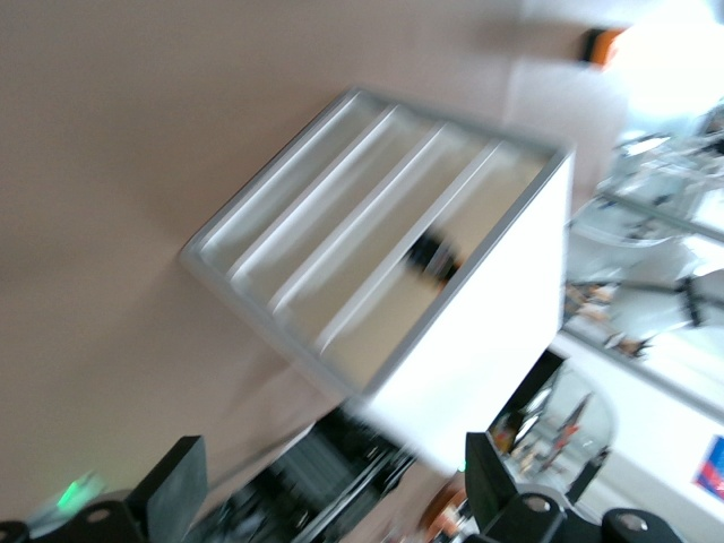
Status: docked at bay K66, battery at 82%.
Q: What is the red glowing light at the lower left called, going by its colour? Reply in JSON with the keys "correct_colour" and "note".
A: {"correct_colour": "green", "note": "The glowing light at the lower left is green, not red."}
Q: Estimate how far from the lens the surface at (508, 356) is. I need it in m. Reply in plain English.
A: That's 0.502 meters.
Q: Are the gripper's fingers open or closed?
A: The gripper is open, with its two fingers wide apart.
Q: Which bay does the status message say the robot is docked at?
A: The robot is docked at bay K66.
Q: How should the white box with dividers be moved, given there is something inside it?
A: Keep it level and steady.
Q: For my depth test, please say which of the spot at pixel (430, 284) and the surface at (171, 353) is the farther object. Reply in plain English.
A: I'd go with the surface at (171, 353).
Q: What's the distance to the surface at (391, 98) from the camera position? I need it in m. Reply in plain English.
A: Its depth is about 0.482 meters.
